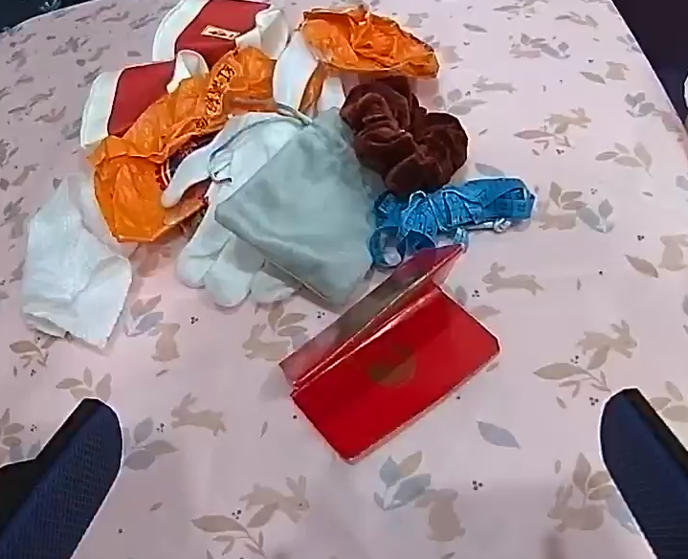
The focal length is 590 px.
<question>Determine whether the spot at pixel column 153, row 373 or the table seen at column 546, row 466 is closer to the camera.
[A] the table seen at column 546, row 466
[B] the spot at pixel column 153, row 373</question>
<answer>[A] the table seen at column 546, row 466</answer>
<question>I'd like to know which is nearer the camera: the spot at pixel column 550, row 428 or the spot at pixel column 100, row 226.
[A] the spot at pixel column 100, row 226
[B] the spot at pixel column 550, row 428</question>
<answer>[B] the spot at pixel column 550, row 428</answer>
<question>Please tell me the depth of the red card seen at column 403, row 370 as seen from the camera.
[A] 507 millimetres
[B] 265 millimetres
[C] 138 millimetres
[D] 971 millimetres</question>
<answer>[B] 265 millimetres</answer>
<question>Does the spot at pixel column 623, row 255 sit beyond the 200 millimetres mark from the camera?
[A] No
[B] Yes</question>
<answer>[B] Yes</answer>
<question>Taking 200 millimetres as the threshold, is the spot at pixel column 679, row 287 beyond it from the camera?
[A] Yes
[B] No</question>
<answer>[A] Yes</answer>
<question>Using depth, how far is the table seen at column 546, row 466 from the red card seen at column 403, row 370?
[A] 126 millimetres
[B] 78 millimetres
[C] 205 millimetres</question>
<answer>[B] 78 millimetres</answer>
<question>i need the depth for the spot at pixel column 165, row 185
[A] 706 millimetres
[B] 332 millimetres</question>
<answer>[B] 332 millimetres</answer>
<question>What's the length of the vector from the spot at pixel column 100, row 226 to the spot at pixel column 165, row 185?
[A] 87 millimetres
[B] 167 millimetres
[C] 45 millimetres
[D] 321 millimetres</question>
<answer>[C] 45 millimetres</answer>
